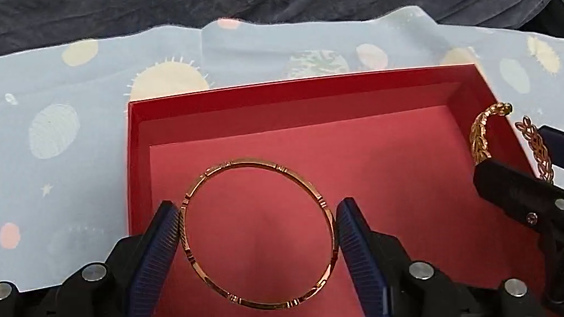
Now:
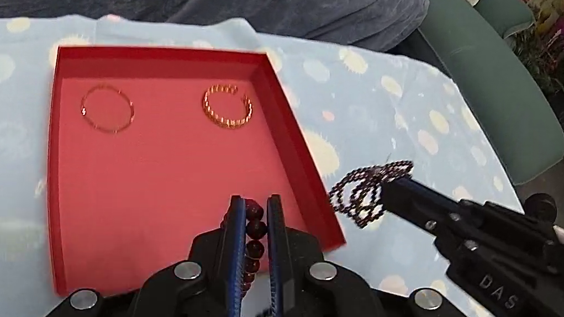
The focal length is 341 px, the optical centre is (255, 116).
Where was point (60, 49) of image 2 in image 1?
[142, 100]
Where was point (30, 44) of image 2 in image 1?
[101, 82]
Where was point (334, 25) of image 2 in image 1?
out of view
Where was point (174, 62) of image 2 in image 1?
[346, 96]
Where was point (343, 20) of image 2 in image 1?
out of view
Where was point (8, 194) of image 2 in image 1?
out of view
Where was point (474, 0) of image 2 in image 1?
out of view
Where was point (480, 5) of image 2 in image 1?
out of view
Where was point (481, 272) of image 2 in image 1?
on the gripper
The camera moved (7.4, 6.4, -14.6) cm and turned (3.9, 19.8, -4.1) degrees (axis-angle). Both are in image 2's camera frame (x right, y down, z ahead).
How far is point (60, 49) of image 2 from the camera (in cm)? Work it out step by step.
Match in image 1: (142, 100)
Lens distortion: too large to triangulate
Estimated depth ~ 30.3 cm
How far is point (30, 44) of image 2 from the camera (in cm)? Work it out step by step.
Match in image 1: (101, 82)
Lens distortion: too large to triangulate
Estimated depth ~ 34.5 cm
